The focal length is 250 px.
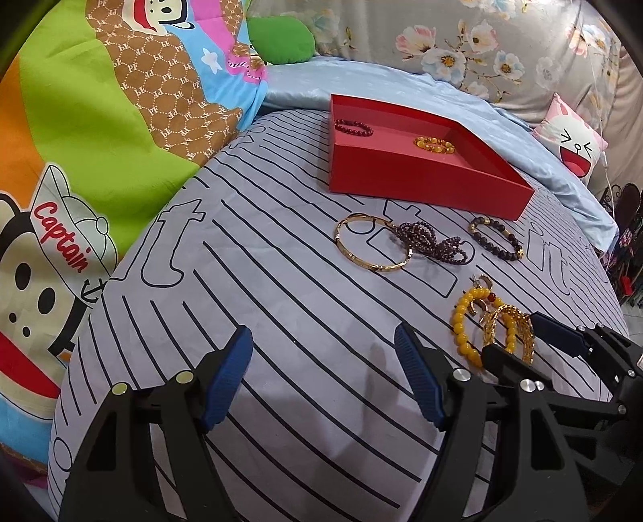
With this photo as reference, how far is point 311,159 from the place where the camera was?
26.8cm

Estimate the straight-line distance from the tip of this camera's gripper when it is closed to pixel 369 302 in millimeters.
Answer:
40

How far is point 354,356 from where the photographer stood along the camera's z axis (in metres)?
0.131

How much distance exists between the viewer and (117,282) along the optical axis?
13.7 centimetres

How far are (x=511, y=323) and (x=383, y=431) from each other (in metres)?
0.128

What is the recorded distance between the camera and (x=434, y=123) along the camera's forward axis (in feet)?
1.191

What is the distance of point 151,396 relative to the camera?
62mm

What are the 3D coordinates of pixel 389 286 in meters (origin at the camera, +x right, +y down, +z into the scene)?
(0.047, 0.017, 0.164)

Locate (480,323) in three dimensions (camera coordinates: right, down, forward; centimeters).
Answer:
(11.5, 4.5, 14.9)

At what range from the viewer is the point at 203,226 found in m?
0.182

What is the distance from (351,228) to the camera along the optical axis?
0.648ft

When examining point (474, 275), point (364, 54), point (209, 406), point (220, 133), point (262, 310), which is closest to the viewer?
point (209, 406)

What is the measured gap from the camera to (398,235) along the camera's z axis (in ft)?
0.640

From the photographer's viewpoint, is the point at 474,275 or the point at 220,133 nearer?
the point at 474,275

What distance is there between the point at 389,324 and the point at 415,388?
0.202ft

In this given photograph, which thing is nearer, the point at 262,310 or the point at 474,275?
the point at 262,310

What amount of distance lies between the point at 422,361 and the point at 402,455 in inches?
2.51

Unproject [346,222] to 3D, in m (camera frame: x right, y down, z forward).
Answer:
(0.020, -0.032, 0.200)

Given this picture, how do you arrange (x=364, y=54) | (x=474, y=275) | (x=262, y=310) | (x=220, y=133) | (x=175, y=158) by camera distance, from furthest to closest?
(x=364, y=54)
(x=220, y=133)
(x=175, y=158)
(x=474, y=275)
(x=262, y=310)

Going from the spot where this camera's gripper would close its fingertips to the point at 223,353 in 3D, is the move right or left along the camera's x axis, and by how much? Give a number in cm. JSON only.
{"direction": "left", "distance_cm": 3.9}

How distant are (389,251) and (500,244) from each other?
0.135 metres

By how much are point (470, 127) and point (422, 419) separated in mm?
547

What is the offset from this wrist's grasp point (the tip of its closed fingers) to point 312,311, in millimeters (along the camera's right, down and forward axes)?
(-5, -5, 16)

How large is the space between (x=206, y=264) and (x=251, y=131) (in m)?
0.247

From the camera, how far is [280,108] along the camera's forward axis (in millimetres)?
401

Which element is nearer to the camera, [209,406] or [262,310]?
[209,406]

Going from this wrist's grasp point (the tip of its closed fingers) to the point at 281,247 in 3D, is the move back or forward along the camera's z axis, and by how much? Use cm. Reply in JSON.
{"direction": "forward", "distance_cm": 4.6}
